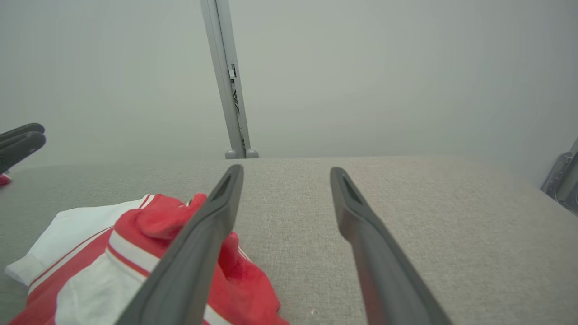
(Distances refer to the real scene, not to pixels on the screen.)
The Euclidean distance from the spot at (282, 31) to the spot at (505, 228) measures 56cm.
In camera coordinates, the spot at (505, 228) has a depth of 24cm.
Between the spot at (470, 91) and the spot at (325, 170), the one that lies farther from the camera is the spot at (470, 91).
